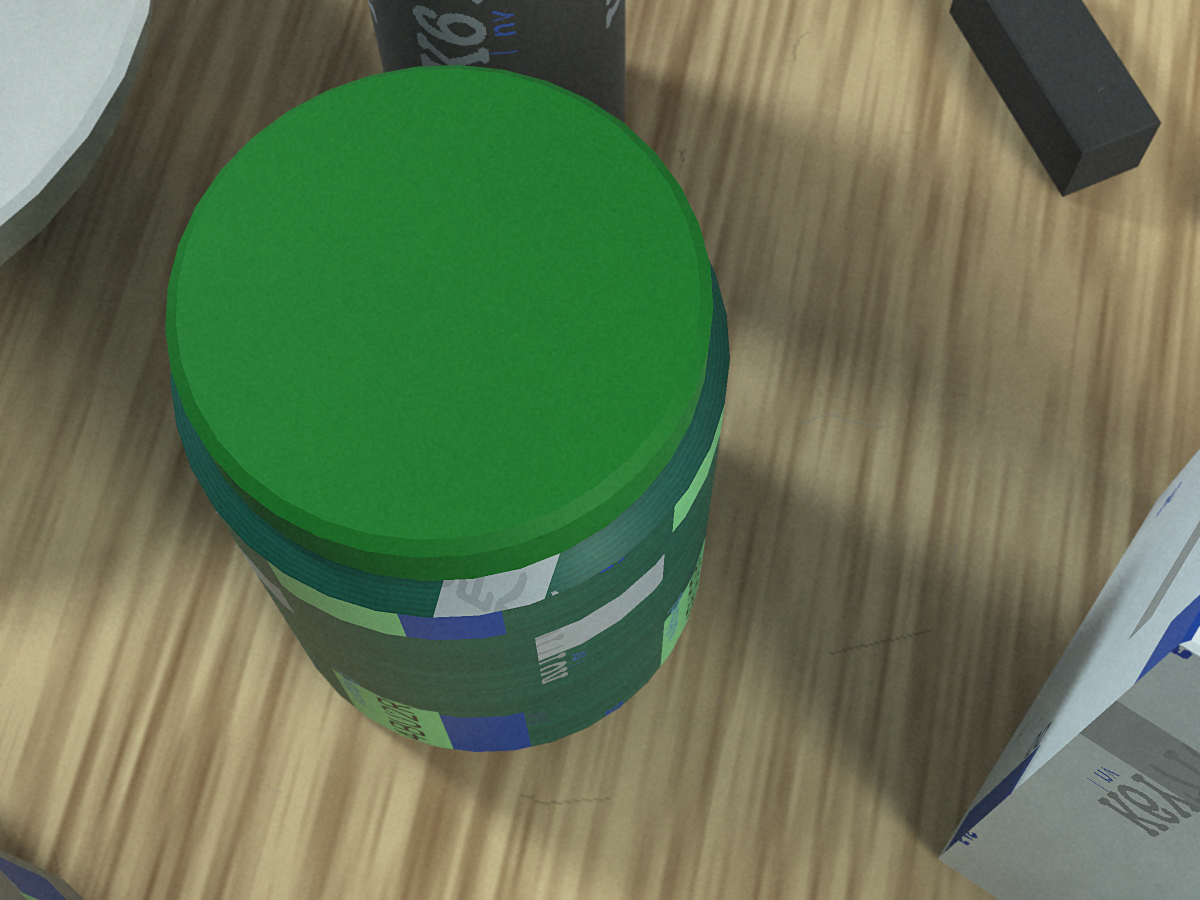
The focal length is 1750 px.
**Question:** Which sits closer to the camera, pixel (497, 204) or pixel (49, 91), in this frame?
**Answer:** pixel (497, 204)

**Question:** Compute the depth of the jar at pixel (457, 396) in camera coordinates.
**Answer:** 25.3 centimetres

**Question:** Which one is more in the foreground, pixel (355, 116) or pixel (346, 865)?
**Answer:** pixel (355, 116)

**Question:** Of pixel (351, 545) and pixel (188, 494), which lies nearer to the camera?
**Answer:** pixel (351, 545)

